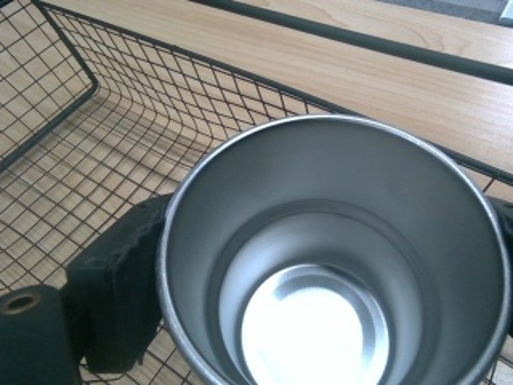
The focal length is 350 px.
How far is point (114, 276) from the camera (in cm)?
6.2
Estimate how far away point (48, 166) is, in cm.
24.5
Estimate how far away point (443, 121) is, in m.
0.234
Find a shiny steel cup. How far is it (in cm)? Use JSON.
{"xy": [332, 265], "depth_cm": 12.7}
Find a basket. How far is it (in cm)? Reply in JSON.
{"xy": [95, 108], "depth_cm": 27.2}
